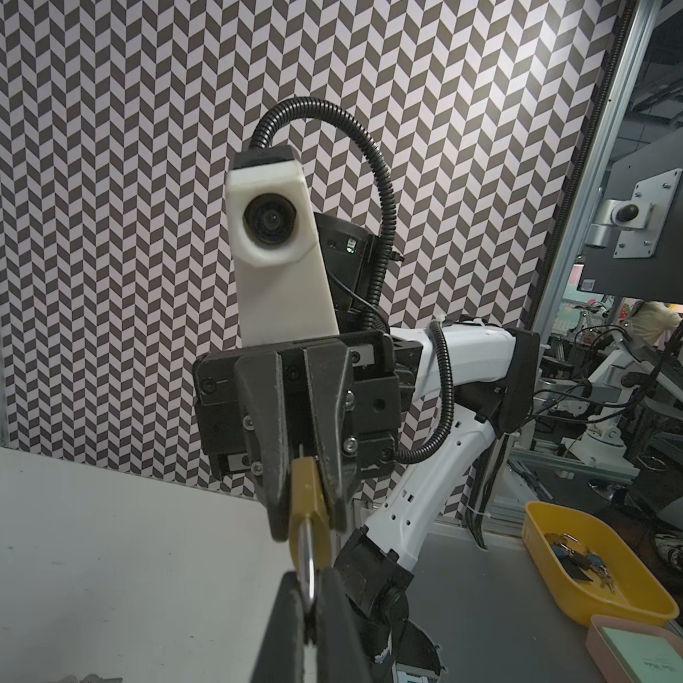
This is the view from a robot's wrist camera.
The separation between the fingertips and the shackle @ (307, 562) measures 0.011 meters.
